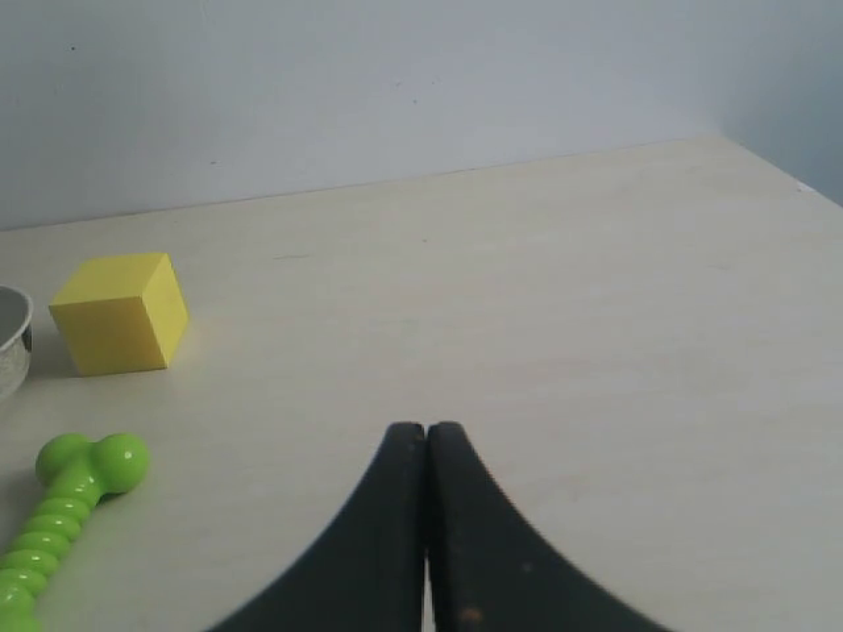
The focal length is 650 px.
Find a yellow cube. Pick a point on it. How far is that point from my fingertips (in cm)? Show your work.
Where the fingertips would meet: at (428, 472), depth ≈ 12.0 cm
Yellow cube: at (119, 312), depth ≈ 41.1 cm
Forward = object depth − fingertip depth = 41.1 − 12.0 = 29.1 cm
Right of the fingertips ≈ -19.0 cm
Down from the fingertips ≈ -1.9 cm
Straight-line distance = √(forward² + right² + down²) = √(29.1² + (-19.0)² + (-1.9)²) = 34.8 cm
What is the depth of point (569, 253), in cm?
52.1
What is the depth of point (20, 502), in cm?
33.7
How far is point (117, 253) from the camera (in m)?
0.587
